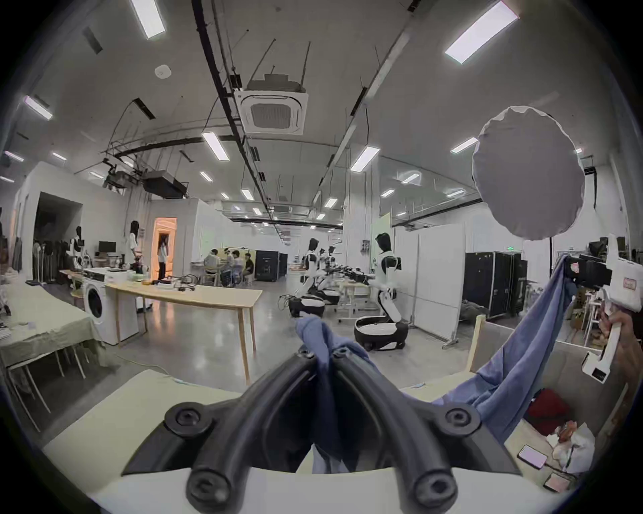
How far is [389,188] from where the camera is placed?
7859 millimetres

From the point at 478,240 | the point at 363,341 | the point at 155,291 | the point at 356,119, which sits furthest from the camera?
the point at 478,240

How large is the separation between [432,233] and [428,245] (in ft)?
0.684

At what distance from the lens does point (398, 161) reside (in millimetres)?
6339

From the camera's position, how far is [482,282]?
302.7 centimetres

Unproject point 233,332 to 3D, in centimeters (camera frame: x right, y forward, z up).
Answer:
(-136.3, 258.9, -115.0)

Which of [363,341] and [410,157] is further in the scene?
[410,157]

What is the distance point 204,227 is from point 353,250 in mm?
5461

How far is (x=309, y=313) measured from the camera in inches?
138.01

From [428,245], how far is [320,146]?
5.067m

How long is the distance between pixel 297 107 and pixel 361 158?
203.4 centimetres

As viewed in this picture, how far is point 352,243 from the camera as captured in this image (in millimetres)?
5838

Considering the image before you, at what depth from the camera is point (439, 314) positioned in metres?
2.492

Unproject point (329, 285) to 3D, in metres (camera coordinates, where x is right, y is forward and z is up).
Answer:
(0.190, 4.995, -0.735)

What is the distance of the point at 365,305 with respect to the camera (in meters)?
4.778

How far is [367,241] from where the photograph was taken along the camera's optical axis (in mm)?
5810

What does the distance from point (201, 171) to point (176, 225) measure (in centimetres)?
317.6

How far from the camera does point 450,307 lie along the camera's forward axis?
2.298m

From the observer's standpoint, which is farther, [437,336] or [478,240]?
[478,240]

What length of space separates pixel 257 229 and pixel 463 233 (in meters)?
7.692

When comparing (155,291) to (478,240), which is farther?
(478,240)

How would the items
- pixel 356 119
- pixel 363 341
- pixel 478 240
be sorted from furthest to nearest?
pixel 478 240
pixel 356 119
pixel 363 341

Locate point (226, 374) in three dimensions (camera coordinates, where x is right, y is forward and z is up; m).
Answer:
(-0.940, 1.499, -1.154)
